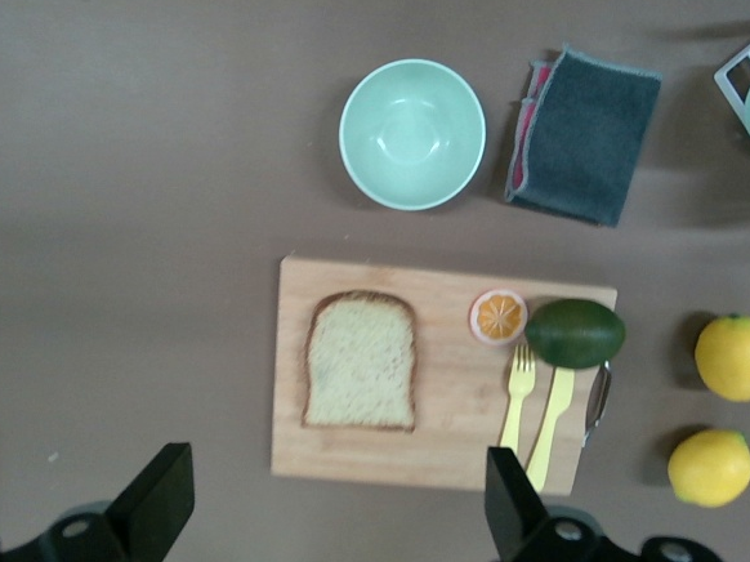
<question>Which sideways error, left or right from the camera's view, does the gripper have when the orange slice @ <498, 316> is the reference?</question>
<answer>left</answer>
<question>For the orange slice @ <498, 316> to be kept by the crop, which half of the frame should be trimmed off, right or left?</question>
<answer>left</answer>
